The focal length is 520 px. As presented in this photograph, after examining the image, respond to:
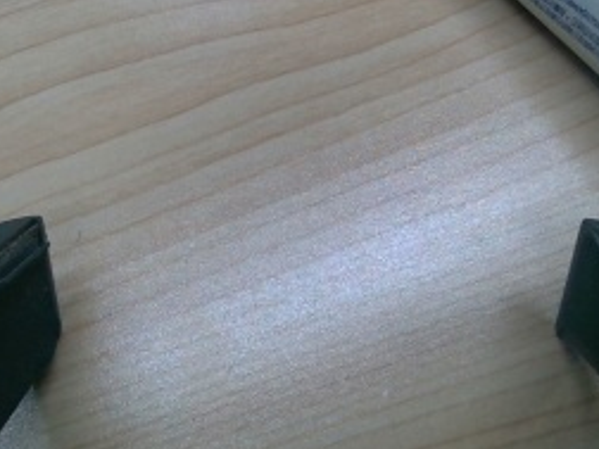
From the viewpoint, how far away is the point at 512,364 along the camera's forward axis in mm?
99

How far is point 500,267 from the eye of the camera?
4.20 inches

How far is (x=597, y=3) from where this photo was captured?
0.378ft

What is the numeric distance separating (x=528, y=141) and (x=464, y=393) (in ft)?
0.20

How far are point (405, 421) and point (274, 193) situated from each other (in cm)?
5.2

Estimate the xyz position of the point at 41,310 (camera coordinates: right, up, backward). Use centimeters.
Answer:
(-4.1, -1.3, -7.9)

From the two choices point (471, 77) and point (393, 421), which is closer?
point (393, 421)

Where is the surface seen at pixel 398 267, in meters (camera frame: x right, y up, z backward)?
(0.020, -0.009, -0.105)

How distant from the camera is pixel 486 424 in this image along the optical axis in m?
0.09

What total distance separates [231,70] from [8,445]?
0.298 feet

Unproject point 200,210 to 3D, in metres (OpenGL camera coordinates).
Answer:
(-0.021, 0.003, -0.108)

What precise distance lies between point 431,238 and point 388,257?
1.0cm

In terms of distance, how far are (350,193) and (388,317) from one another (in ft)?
0.09

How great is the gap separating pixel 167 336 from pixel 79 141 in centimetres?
4.9

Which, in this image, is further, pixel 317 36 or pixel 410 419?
pixel 317 36

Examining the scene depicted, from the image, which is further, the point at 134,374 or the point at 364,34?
the point at 364,34

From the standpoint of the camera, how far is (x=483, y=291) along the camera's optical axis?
0.10 metres

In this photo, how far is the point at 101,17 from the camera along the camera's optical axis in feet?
0.42

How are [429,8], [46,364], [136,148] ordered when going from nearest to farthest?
[46,364], [136,148], [429,8]

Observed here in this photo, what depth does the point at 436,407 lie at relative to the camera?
0.310 ft

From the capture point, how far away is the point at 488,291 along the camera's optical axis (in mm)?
105

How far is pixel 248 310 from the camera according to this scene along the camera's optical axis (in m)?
0.10

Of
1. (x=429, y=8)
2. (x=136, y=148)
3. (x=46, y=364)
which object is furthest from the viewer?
(x=429, y=8)
